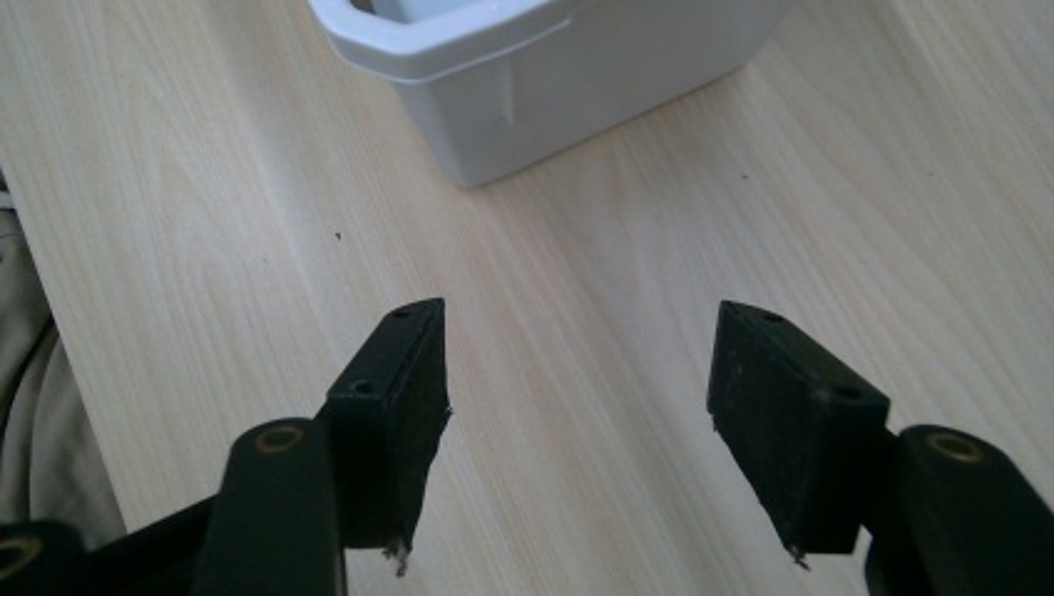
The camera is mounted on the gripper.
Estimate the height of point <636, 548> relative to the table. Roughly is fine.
It's 0 cm up.
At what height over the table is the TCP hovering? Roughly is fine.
The tips are 13 cm up.
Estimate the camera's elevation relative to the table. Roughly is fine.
The camera is at 24 cm.
